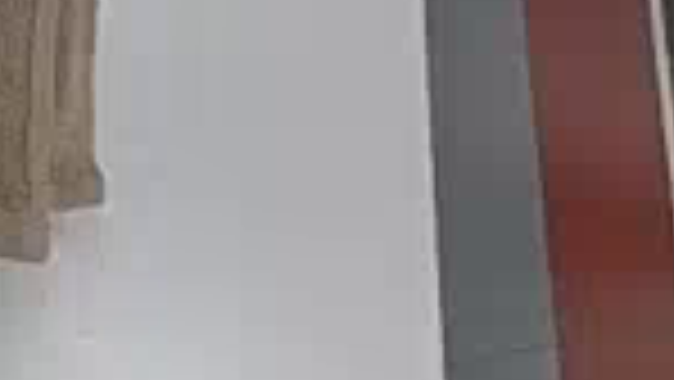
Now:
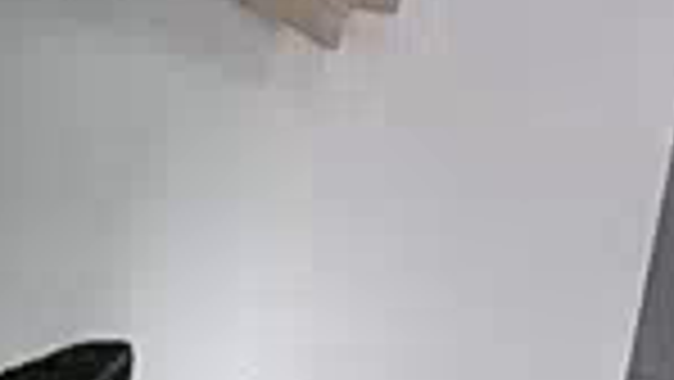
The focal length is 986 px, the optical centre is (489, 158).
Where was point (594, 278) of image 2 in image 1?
[390, 330]
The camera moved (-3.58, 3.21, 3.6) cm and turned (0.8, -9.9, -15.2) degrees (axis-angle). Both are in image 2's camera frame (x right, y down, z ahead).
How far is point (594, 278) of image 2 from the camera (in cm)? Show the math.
Same point in image 1: (390, 330)
Lens distortion: small
Without the rotation = (390, 330) rotated by (-0.8, 9.9, 15.2) degrees = (515, 334)
Shift in x = 515 - 594 = -79 px
Pixels from centre = 515 - 489 = 26 px
Depth = (focal length * move right - pixels from centre * move ahead) / shift = (986 * (-3.58) - 26 * 3.6) / (-79) = (-3529.88 - 93.6) / (-79) = -3623.48 / (-79) = 45.9 cm
